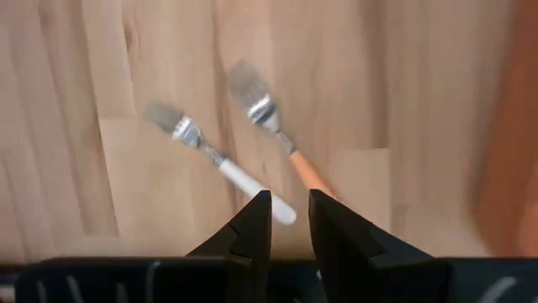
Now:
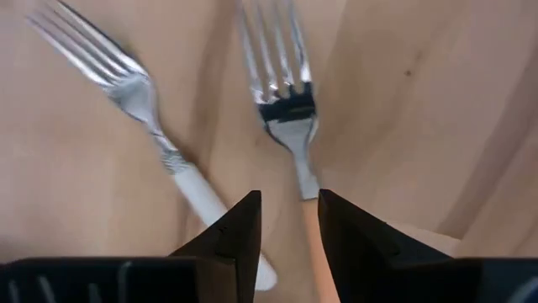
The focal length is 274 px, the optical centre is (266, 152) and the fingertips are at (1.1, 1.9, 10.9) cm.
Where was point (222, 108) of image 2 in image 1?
[233, 125]
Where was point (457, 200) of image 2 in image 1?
[373, 126]
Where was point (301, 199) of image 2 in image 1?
[288, 153]
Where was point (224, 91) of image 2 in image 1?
[232, 117]
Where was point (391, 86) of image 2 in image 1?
[308, 84]
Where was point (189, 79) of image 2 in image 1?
[213, 117]
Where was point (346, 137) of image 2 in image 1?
[299, 115]
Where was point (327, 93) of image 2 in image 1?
[280, 98]
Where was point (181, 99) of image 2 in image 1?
[212, 127]
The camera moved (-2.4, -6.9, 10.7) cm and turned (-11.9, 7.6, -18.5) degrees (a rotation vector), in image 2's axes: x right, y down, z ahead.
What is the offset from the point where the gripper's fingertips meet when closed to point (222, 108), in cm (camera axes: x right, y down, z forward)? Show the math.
In image 1: (233, 125)
Lens distortion: small
Without the rotation = (233, 125) rotated by (11.9, -7.6, 18.5) degrees = (214, 49)
Shift in y = 49 − 108 = -59 px
Pixels from centre = 49 − 152 = -103 px
Depth = (focal length × move down − pixels from centre × move ahead) ÷ shift = (274 × (-6.9) − (-103) × 10.7) ÷ (-59) = (-1890.6 − (-1102.1)) ÷ (-59) = -788.5 ÷ (-59) = 13.4 cm
Right of the camera = (x − centre x) × depth ÷ focal length = (222 − 266) × 13.4 ÷ 274 = -2.2 cm
Down from the camera = (y − centre y) × depth ÷ focal length = (108 − 152) × 13.4 ÷ 274 = -2.2 cm
From the fingertips = (right, down, depth) − fingertips = (-2.2, -2.2, 13.4) − (1.1, 1.9, 10.9) = (-3.3, -4.1, 2.5) cm
Would closing now pinch that exact spot? no
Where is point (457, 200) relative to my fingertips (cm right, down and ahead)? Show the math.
In image 1: (373, 126)
Lens distortion: small
Without the rotation = (373, 126) rotated by (11.9, -7.6, 18.5) degrees = (347, 100)
Shift in x = 347 − 457 = -110 px
Pixels from centre = 347 − 266 = 81 px
Depth = (focal length × move right − pixels from centre × move ahead) ÷ shift = (274 × (-2.4) − 81 × 10.7) ÷ (-110) = (-657.6 − 866.7) ÷ (-110) = -1524.3 ÷ (-110) = 13.9 cm
Right of the camera ≈ 9.9 cm
Down from the camera ≈ 2.4 cm
From the fingertips = (right, down, depth) − fingertips = (9.9, 2.4, 13.9) − (1.1, 1.9, 10.9) = (8.8, 0.5, 3.0) cm
Would closing now pinch that exact spot? no
